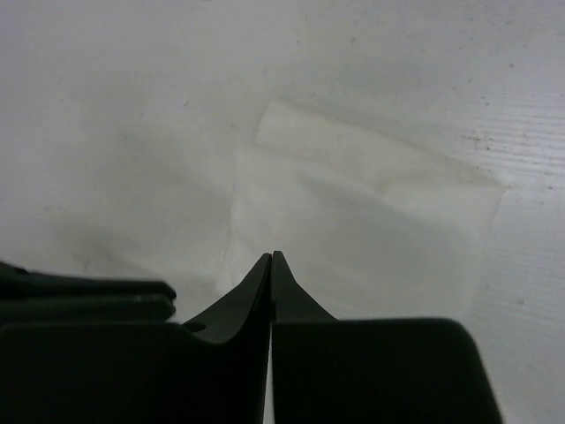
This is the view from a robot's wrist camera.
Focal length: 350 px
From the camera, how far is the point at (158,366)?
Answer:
3.1 cm or so.
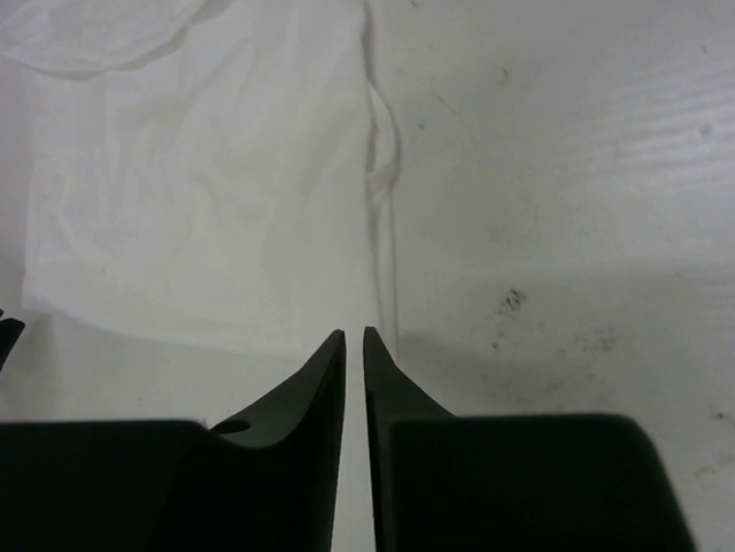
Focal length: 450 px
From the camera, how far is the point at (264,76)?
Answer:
22.0 cm or so.
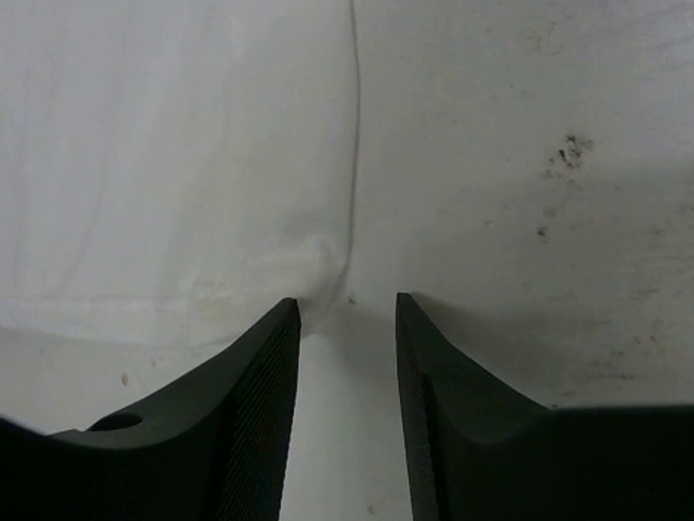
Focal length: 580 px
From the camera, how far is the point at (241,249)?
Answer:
18.6 cm or so.
